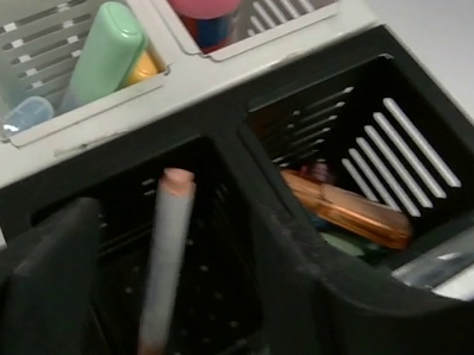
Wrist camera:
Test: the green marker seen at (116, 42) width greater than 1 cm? yep
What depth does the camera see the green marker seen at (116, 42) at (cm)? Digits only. 17.5
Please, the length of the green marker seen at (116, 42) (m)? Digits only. 0.041
